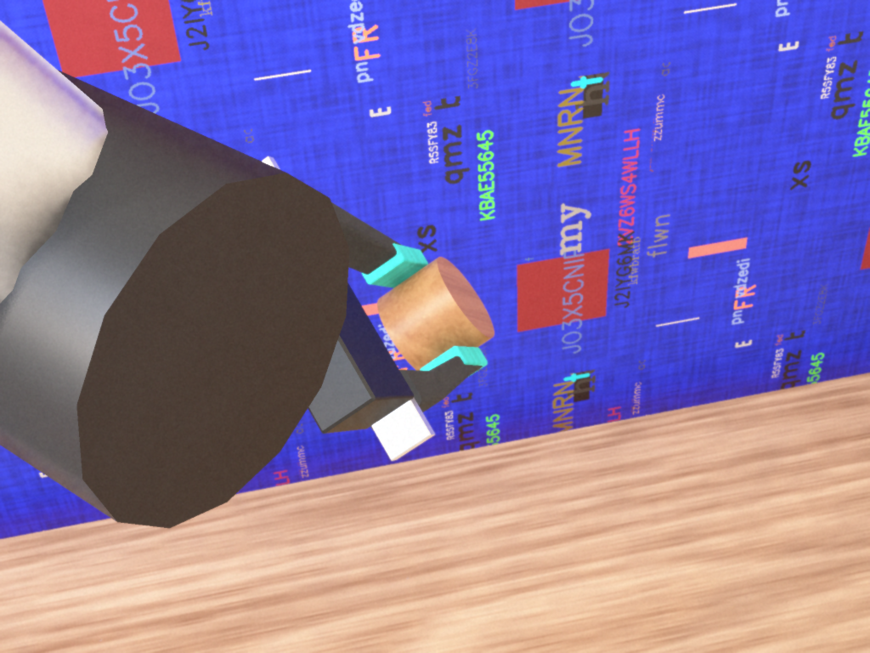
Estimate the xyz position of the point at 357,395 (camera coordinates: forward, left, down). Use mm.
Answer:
(489, 28, 25)

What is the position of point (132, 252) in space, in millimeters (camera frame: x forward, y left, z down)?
(316, 70, -17)

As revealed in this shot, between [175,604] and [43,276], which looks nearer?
[43,276]

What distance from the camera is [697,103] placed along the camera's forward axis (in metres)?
0.867

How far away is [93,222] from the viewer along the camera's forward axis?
0.323 m

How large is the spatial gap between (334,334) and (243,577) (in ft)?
1.886

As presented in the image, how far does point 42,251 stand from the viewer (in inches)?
12.77

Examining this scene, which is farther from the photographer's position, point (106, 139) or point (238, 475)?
point (238, 475)

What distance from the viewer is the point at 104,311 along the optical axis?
1.021 ft

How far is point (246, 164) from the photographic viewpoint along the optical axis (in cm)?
34.5

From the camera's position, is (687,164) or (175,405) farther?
(687,164)

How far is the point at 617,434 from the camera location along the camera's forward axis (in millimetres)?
1013

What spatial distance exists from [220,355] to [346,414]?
0.140m

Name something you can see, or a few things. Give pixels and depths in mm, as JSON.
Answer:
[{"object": "cylinder", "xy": [434, 314], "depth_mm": 639}]

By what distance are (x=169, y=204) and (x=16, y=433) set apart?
2.78 inches

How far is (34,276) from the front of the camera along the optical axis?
32.2cm

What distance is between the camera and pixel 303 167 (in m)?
0.837

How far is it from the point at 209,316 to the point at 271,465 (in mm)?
681
